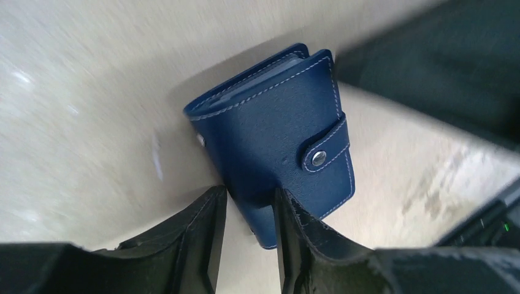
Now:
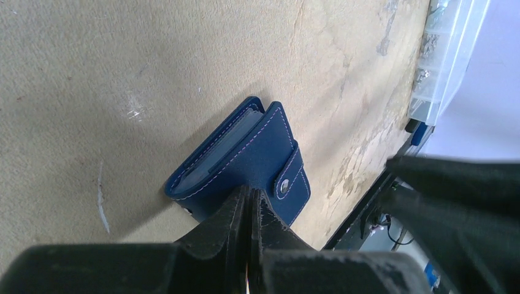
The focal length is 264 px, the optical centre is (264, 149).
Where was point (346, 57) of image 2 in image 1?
hidden
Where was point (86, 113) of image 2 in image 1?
[149, 62]
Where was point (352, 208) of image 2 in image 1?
[438, 237]
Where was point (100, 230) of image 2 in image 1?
[152, 174]
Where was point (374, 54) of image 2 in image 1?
hidden
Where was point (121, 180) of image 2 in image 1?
[174, 131]
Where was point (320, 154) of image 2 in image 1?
[393, 155]
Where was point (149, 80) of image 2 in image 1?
[205, 40]
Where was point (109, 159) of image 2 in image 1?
[165, 108]
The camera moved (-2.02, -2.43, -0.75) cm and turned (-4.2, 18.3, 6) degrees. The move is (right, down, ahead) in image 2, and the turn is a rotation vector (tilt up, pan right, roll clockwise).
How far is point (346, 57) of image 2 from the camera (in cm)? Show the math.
Same point in image 1: hidden, so can't triangulate
Depth by eye: about 22.1 cm
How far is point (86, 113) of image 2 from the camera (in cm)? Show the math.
Same point in image 1: (149, 62)
Lens distortion: small
With the camera's turn undone = (149, 62) rotated by (4.2, -18.3, -6) degrees = (8, 37)
Shift in x = 8 - 86 = -78 px
Pixels from centre = 8 - 264 = -256 px
Depth = (focal length * move right - pixels from centre * move ahead) / shift = (264 * (-2.02) - (-256) * (-0.75)) / (-78) = (-533.28 - 192) / (-78) = -725.28 / (-78) = 9.3 cm
